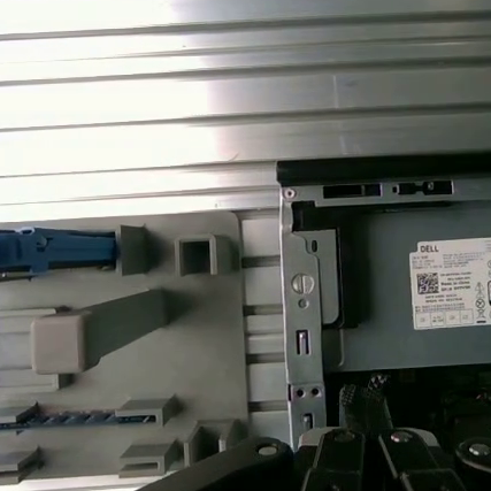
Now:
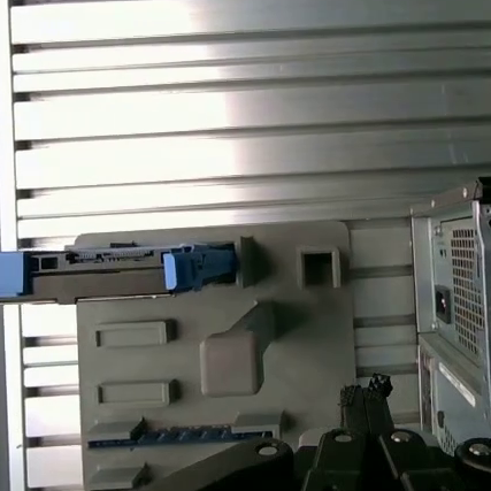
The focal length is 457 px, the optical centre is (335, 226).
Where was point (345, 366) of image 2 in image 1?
[234, 353]
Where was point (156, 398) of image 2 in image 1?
[47, 383]
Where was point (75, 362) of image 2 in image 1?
out of view
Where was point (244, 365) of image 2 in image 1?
[70, 342]
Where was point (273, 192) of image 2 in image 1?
[166, 183]
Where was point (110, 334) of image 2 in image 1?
[2, 320]
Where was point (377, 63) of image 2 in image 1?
[270, 57]
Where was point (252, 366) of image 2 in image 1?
[78, 343]
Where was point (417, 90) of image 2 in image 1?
[310, 82]
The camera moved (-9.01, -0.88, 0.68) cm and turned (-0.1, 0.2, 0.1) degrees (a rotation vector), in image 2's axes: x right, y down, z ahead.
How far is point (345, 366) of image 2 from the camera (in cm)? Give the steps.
Match in image 1: (234, 353)
Lens distortion: small
With the camera's turn undone = (234, 353) rotated by (0.1, -0.2, -0.1) degrees = (233, 352)
Shift in x = 233 − 345 = -112 px
Pixels from centre = 233 − 335 = -102 px
Depth = (focal length × move right − pixels from centre × move ahead) / shift = (457 × (-9.01) − (-102) × 0.68) / (-112) = (-4117.57 − (-69.36)) / (-112) = -4048.21 / (-112) = 36.1 cm
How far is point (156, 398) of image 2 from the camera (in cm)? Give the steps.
Match in image 1: (47, 383)
Lens distortion: too large to triangulate
Estimated depth ≈ 34.3 cm
